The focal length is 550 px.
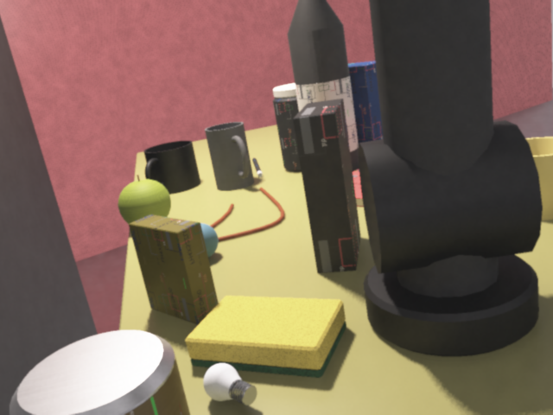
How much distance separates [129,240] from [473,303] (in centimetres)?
50.9

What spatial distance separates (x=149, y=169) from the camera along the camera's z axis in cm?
92.7

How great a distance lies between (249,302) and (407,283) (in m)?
0.136

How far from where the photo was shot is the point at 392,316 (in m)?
0.404

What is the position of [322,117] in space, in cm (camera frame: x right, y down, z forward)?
(4.3, -8.4, 50.7)

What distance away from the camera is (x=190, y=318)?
19.88 inches

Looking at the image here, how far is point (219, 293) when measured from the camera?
1.825 feet

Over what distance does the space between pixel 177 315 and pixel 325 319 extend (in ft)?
0.535

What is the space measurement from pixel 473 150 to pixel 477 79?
47 mm

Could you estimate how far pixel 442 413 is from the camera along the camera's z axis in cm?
33.9

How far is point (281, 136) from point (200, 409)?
63.5 cm

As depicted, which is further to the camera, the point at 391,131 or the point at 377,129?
the point at 377,129

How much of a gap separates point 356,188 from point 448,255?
0.388m

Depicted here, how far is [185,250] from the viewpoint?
47.9 centimetres

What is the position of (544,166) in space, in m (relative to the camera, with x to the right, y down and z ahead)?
(0.279, -0.043, 0.563)

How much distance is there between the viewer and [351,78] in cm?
90.3

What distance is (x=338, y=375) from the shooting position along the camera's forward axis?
0.394m

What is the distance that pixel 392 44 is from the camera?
357 mm

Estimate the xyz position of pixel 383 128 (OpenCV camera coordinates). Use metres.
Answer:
(0.077, -0.057, 0.396)
